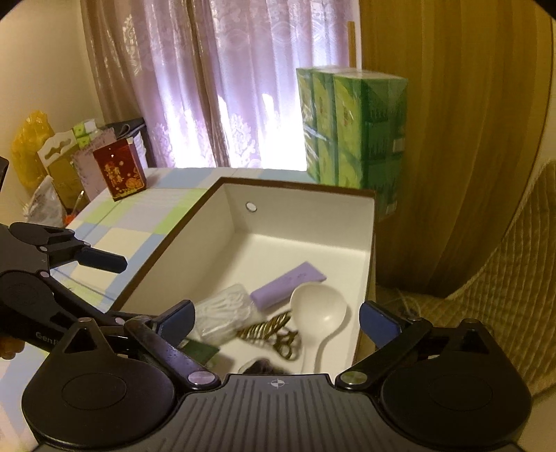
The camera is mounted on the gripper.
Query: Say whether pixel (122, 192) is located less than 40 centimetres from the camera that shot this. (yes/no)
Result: no
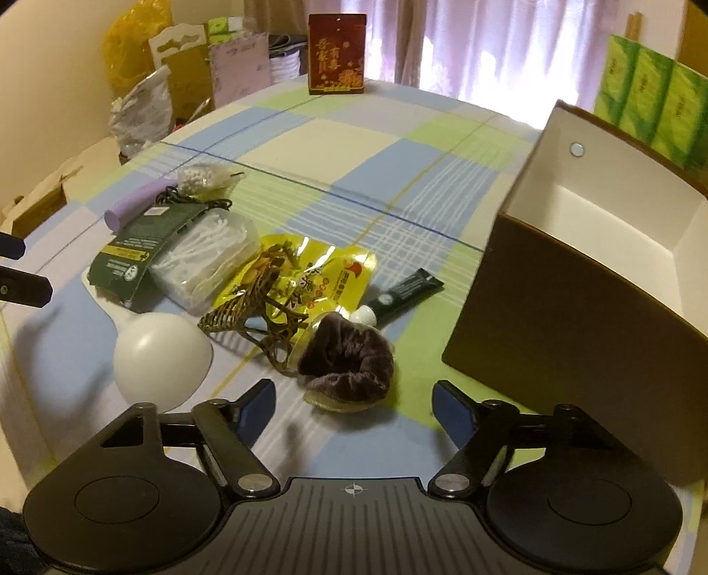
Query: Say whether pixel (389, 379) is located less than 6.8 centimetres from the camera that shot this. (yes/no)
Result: no
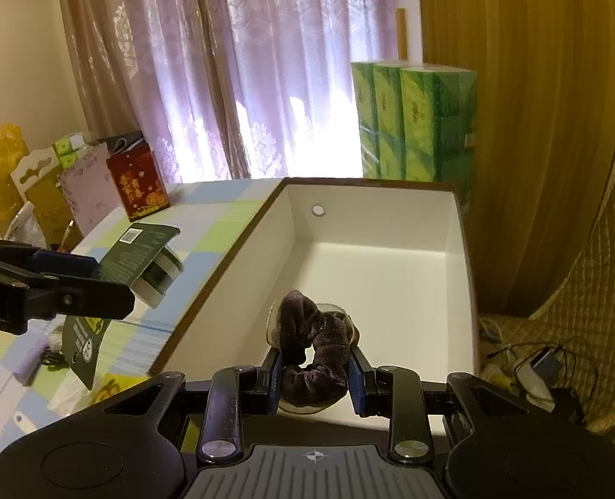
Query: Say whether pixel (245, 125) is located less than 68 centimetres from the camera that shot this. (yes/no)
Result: no
